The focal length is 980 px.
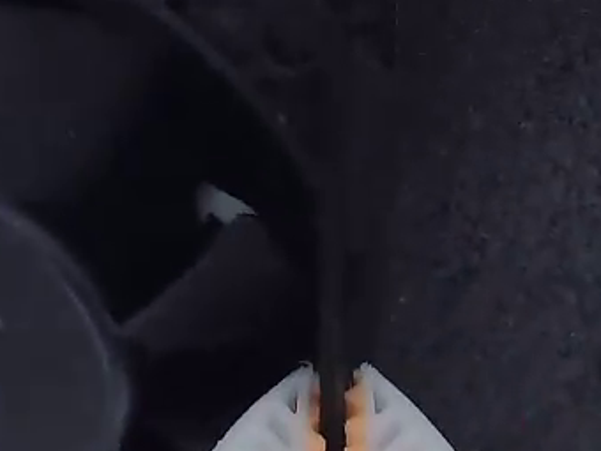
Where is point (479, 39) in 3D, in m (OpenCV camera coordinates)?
(0.023, -0.024, 0.121)

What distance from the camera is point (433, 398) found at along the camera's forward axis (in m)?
0.149

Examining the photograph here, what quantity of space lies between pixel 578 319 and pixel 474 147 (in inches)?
1.25

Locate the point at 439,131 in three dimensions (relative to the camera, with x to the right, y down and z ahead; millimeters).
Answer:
(18, -12, 128)

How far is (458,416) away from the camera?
150mm

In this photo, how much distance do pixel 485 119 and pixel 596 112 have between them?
1.5 centimetres

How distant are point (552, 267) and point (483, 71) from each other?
0.031m

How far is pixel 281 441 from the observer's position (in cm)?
13.1

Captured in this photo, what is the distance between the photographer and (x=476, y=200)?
0.132m

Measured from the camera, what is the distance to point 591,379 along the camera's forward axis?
0.144 metres

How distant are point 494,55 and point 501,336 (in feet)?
0.143

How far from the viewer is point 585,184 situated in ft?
0.422

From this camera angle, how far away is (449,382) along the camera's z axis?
14.8 centimetres

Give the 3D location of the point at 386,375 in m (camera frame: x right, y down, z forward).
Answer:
(0.013, 0.023, 0.149)

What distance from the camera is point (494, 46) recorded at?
0.398 feet

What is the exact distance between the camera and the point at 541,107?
124mm
